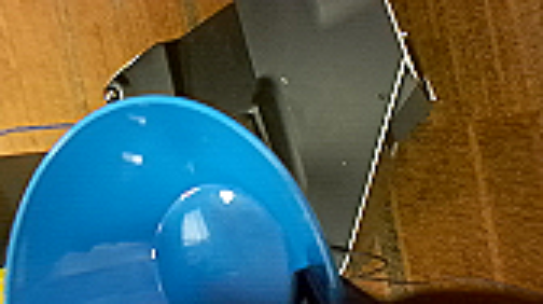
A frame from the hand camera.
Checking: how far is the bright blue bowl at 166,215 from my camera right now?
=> 19.3 cm
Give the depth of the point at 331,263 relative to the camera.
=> 9.8 cm
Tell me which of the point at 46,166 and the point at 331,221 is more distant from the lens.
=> The point at 331,221
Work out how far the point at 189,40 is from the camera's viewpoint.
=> 64.1 cm
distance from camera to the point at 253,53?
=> 50.0 cm
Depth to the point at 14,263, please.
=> 14.8 cm
